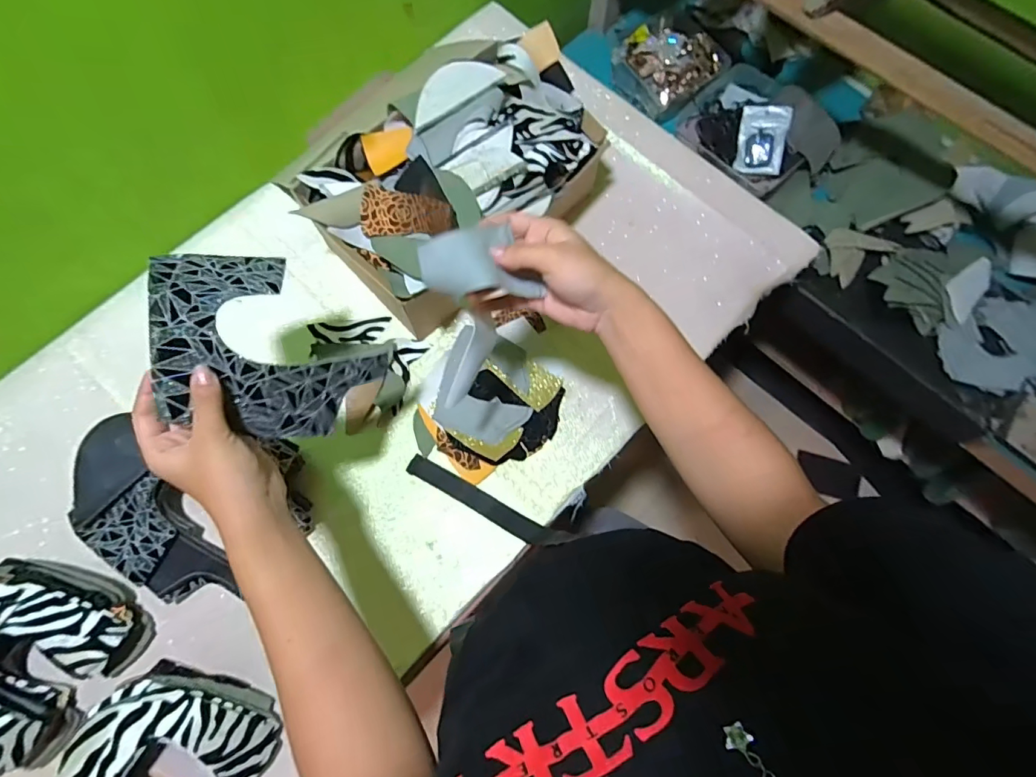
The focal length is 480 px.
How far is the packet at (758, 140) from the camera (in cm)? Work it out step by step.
Edges: (769, 105), (756, 175)
Real span ≈ 11.3 cm
Span in the image = √((769 - 756)² + (175 - 105)²) = 71 px
Distance from the camera = focal length · real span / span in the image = 480 · 11.3 / 71 = 76.4 cm
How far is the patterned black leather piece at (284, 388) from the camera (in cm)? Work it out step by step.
Edges: (148, 346), (391, 348)
Real span ≈ 20.3 cm
Span in the image = √((391 - 148)² + (348 - 346)²) = 243 px
Distance from the camera = focal length · real span / span in the image = 480 · 20.3 / 243 = 40.1 cm
